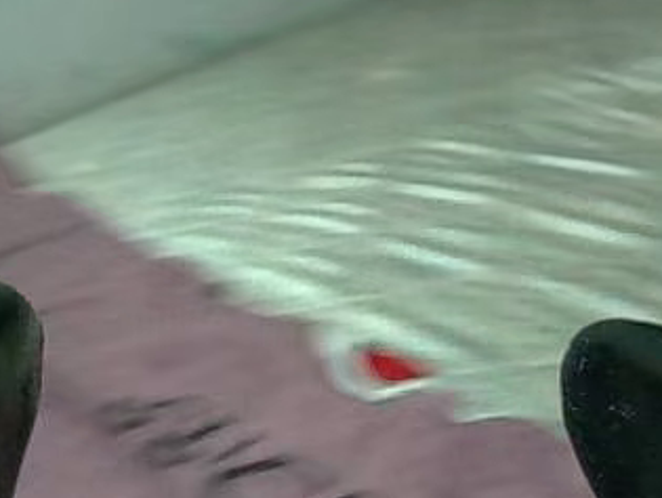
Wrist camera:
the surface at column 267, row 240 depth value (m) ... 0.652
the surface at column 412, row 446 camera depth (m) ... 0.336
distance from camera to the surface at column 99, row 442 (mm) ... 393
